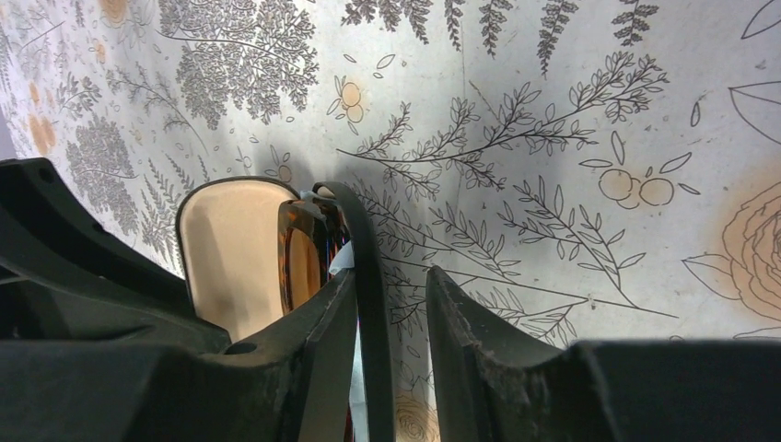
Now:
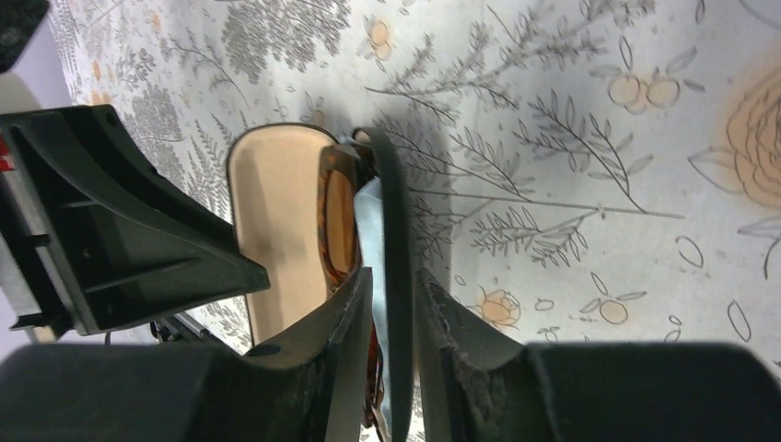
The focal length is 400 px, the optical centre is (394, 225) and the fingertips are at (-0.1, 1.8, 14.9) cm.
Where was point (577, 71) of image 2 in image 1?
[566, 159]
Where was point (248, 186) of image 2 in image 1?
[201, 243]
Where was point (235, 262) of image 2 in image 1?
[192, 328]
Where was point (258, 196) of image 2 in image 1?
[213, 253]
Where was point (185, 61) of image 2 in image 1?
[135, 96]
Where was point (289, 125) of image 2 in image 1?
[250, 180]
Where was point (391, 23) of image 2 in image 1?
[364, 85]
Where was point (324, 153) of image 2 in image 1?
[285, 208]
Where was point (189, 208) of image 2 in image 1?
[137, 267]
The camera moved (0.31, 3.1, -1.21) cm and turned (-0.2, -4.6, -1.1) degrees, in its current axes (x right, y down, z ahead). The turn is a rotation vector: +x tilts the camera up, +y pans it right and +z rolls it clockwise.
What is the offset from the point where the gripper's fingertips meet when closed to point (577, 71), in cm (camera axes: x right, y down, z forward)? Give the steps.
Match in image 1: (566, 159)
Lens distortion: small
With the camera's turn undone = (566, 159) rotated by (0.2, 4.6, 1.1) degrees = (607, 159)
Disparity in y = 159 - 71 = 88 px
Pixels from centre = 159 - 225 = -66 px
Depth = (focal length * move down - pixels from centre * move ahead) / disparity = (400 * 3.1 - (-66) * (-1.21)) / 88 = (1240 - 79.86) / 88 = 1160.14 / 88 = 13.2 cm
Right of the camera = (x - centre x) * depth / focal length = (577 - 394) * 13.2 / 400 = 6.0 cm
Down from the camera = (y - centre y) * depth / focal length = (71 - 225) * 13.2 / 400 = -5.1 cm
From the fingertips = (right, down, depth) - fingertips = (6.0, -5.1, 13.2) - (-0.1, 1.8, 14.9) = (6.1, -6.9, -1.7) cm
Between the fingers? no
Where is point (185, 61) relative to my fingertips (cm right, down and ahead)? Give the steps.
Match in image 1: (135, 96)
Lens distortion: small
With the camera's turn undone = (135, 96) rotated by (0.2, 4.6, 1.1) degrees = (181, 96)
Disparity in y = 96 - 61 = 35 px
Pixels from centre = 96 - 225 = -129 px
Depth = (focal length * move down - pixels from centre * move ahead) / disparity = (400 * 3.1 - (-129) * (-1.21)) / 35 = (1240 - 156.09) / 35 = 1083.91 / 35 = 31.0 cm
Right of the camera ~ -16.4 cm
Down from the camera ~ -12.9 cm
From the fingertips = (right, down, depth) - fingertips = (-16.4, -12.9, 31.0) - (-0.1, 1.8, 14.9) = (-16.3, -14.7, 16.1) cm
Between the fingers? no
